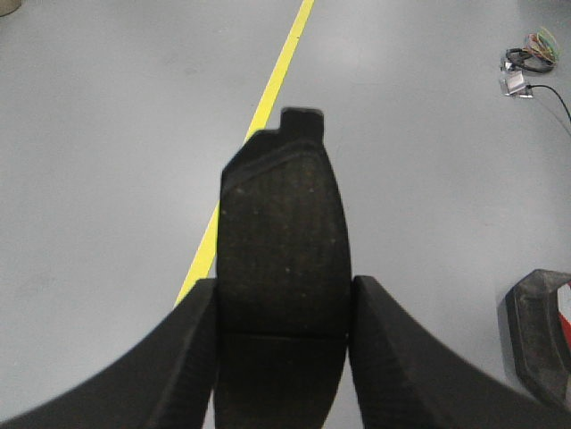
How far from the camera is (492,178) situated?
148.5cm

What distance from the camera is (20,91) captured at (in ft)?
5.569

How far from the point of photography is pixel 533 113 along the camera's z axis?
171.9cm

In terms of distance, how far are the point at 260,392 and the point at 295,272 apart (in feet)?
0.130

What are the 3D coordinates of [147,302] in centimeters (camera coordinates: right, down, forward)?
(-36.0, 26.3, 114.8)

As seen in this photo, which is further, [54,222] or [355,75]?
[355,75]

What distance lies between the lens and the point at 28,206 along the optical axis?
4.371 feet

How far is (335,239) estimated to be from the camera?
11.9 cm

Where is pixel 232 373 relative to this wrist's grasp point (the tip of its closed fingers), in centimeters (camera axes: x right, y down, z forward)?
(-1.5, 1.8, 0.4)

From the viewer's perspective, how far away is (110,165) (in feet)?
4.754

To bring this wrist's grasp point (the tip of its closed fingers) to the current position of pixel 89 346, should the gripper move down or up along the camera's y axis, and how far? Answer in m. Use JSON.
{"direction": "down", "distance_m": 0.319}

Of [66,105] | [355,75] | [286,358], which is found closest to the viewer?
[286,358]

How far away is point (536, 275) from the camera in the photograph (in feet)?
3.845

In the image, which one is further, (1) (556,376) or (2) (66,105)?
(2) (66,105)

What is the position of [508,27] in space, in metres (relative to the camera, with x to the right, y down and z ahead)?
(1.077, -0.844, 2.164)

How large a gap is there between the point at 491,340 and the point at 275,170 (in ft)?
3.876

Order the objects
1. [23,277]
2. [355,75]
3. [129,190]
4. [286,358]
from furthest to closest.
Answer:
[355,75] > [129,190] > [23,277] > [286,358]

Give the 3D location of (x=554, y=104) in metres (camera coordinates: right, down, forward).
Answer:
(1.058, -0.384, 1.766)

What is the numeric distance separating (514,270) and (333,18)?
147.7cm

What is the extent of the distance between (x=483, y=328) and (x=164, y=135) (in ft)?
3.802

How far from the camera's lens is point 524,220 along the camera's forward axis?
1372 mm

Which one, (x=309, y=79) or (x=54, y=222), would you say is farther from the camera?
(x=309, y=79)

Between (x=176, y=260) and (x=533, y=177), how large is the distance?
46.75 inches

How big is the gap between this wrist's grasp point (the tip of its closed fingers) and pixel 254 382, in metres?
0.025

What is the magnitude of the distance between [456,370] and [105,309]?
1190 millimetres

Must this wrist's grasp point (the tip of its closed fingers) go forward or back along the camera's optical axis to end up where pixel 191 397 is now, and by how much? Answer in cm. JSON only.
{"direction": "back", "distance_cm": 3.0}

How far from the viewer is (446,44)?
2036mm
